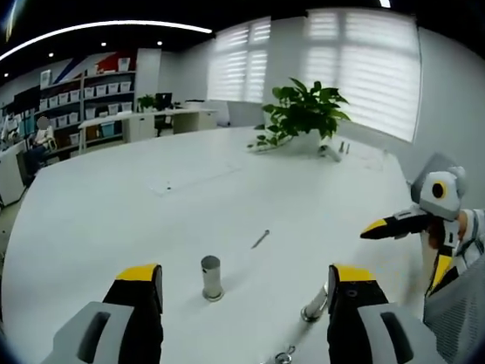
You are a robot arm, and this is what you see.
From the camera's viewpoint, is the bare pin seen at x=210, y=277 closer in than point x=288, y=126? yep
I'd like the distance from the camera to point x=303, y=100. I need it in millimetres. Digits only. 791
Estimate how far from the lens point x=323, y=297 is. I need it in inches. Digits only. 5.7
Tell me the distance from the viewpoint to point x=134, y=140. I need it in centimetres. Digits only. 234.4
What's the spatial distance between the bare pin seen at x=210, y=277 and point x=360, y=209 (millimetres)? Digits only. 418
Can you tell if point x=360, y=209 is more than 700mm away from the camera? nope
